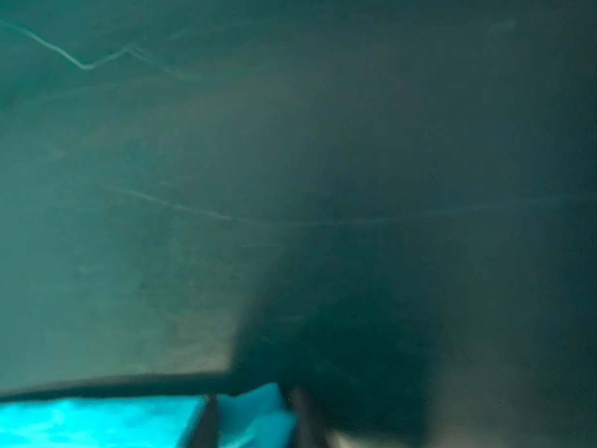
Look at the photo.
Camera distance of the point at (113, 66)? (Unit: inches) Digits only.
3.8
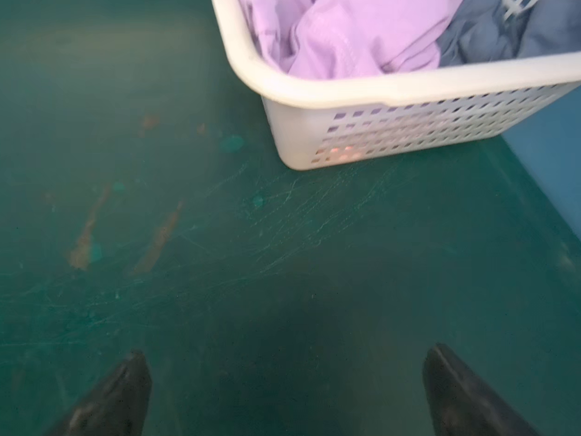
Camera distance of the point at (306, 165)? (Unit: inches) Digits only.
8.9
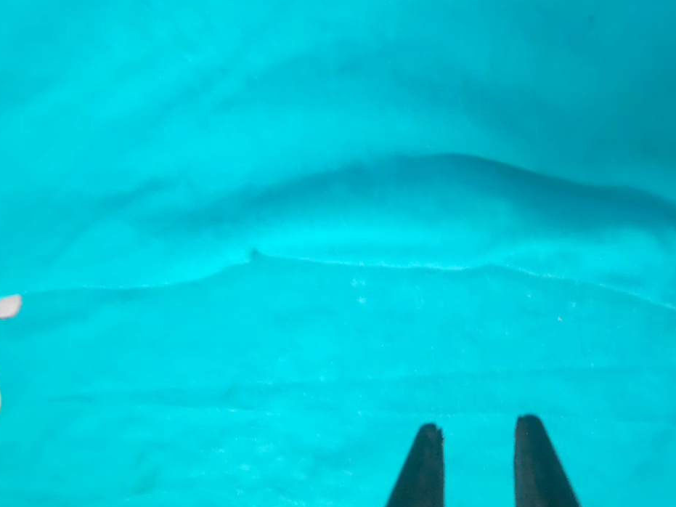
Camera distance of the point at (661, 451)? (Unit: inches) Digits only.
5.9
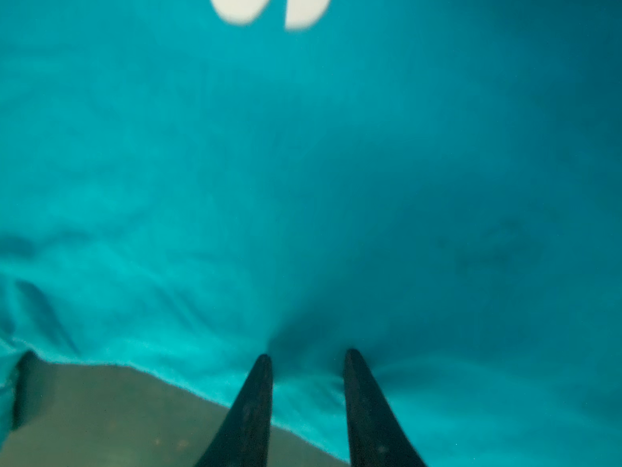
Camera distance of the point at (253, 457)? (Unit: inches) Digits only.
2.7
